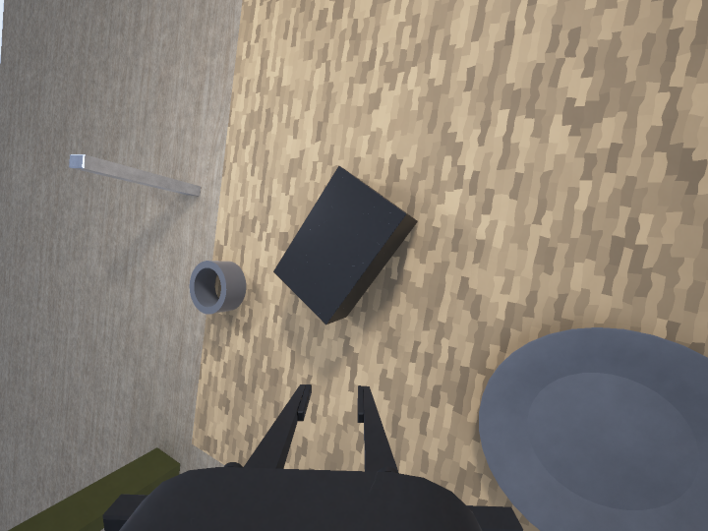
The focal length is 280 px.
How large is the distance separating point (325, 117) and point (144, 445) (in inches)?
93.03

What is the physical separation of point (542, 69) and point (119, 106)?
8.473 feet

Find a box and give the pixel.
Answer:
[342, 246]

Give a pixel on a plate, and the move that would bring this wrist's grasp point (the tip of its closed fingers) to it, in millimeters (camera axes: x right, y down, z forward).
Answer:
(601, 432), offset (297, 139, 203)

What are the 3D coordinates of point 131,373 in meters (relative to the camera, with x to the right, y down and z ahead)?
(-1.491, 0.721, 1.898)

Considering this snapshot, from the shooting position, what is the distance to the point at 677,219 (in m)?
0.306

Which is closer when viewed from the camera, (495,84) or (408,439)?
(495,84)

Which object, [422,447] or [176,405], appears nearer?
[422,447]

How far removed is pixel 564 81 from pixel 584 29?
0.194ft

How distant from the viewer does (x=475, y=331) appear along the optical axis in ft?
1.281

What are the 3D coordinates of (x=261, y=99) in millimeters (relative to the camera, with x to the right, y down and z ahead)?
(-181, -322, 551)

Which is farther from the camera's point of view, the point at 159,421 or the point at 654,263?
the point at 159,421

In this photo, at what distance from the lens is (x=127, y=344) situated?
6.289 feet

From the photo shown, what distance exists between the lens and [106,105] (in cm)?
201.8

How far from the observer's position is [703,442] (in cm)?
29.4

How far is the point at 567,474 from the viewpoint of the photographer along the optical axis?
0.344 m

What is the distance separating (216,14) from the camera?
1547mm

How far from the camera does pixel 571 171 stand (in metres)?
0.345

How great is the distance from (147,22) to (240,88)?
6.672 ft
